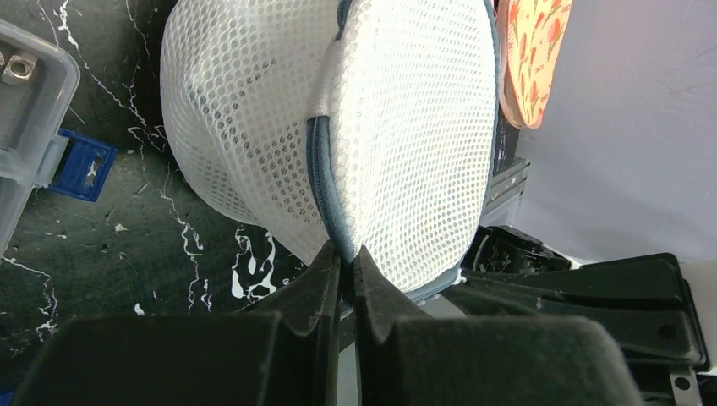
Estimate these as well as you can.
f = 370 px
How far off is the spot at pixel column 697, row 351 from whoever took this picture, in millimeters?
176mm
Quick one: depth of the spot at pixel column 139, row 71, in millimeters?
183mm
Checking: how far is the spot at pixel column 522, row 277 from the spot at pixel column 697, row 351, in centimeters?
8.3cm
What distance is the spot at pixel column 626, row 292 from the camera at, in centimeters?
19.5cm
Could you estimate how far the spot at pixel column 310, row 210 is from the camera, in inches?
5.7in
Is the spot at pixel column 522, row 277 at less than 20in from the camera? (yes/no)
yes
